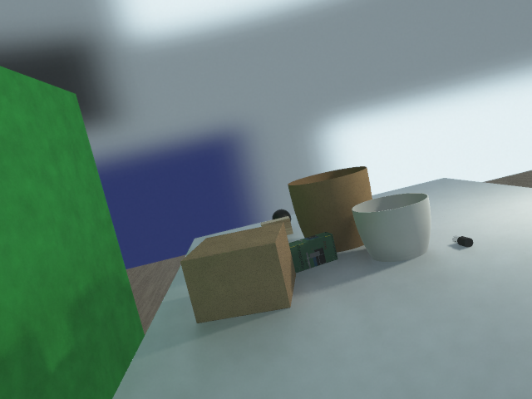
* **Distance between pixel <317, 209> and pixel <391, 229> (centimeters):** 16
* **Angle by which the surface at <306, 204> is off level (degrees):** 88
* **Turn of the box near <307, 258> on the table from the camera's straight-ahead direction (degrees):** 75
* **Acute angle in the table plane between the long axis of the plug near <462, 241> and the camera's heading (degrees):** 9
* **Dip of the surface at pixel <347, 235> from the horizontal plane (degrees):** 78
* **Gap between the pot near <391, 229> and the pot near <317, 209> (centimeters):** 2
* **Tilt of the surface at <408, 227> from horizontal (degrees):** 83
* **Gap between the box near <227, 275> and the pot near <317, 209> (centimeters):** 10
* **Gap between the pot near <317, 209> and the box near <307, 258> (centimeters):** 1
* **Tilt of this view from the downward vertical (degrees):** 83
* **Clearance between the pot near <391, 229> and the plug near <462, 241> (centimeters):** 4
